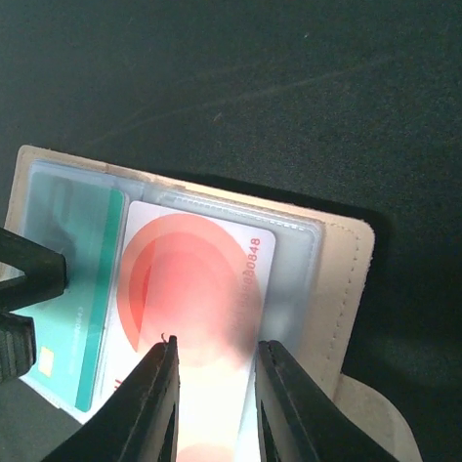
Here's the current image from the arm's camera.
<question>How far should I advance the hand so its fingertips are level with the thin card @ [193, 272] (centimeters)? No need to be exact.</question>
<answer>Approx. 3 centimeters.</answer>
